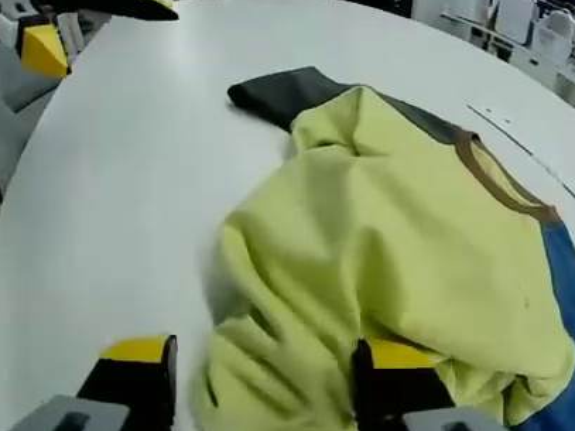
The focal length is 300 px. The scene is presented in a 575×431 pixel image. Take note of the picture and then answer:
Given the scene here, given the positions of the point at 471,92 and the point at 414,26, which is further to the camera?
the point at 414,26

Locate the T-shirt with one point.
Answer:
(403, 248)

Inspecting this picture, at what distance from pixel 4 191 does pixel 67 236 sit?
137 millimetres

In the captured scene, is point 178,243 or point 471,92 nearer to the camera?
point 178,243

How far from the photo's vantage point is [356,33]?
602 mm

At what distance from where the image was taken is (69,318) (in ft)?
0.42

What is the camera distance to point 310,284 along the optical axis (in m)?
0.13

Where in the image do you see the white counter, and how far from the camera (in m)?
(108, 191), 0.197 m

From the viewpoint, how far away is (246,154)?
0.23m

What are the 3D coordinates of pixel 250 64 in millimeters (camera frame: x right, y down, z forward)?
(-50, -220, 393)

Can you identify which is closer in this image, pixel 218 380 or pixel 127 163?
pixel 218 380

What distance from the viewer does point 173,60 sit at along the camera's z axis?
413 mm

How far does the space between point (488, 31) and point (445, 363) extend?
7.694 ft

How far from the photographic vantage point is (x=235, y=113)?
28.1 cm

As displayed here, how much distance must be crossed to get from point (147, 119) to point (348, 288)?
26.3 centimetres

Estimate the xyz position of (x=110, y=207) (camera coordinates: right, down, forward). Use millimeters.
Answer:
(-126, -5, 187)

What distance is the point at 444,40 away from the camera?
70.7cm

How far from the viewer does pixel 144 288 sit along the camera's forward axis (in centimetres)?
14.7

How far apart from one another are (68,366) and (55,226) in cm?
11.0
